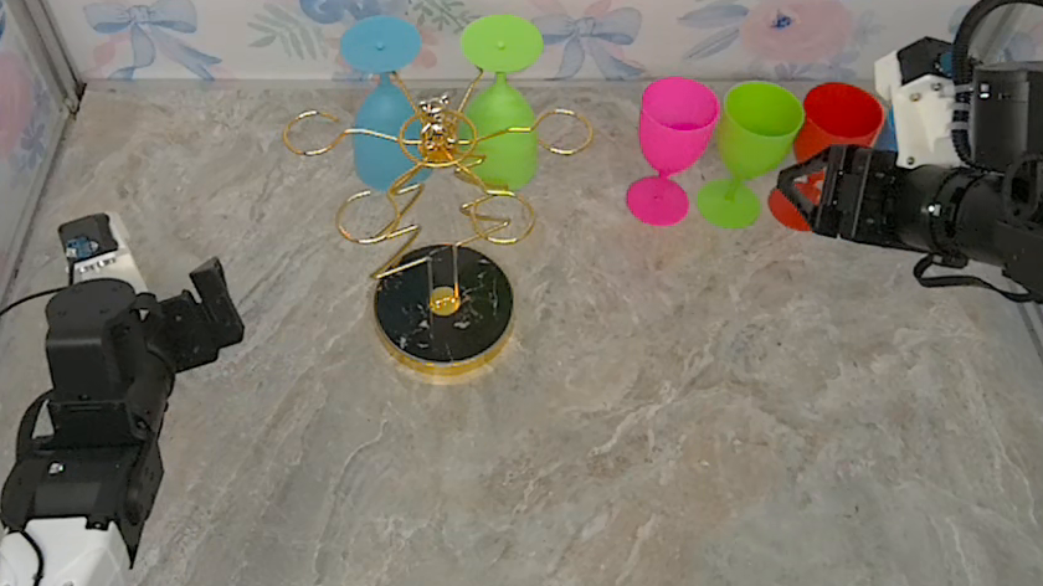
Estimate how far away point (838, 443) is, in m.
0.927
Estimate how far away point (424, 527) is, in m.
0.875
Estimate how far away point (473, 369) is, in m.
0.970
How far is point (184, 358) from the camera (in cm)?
73.5
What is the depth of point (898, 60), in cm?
65.9
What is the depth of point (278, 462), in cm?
91.2
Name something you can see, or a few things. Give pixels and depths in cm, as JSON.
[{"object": "pink wine glass", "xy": [677, 122], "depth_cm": 101.1}, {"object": "gold wire glass rack", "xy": [443, 309], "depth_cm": 100.0}]
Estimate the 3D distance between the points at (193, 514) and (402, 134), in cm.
42.0
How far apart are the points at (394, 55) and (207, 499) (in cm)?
45.9
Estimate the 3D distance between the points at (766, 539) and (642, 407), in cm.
16.6
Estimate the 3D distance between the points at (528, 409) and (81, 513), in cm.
50.3
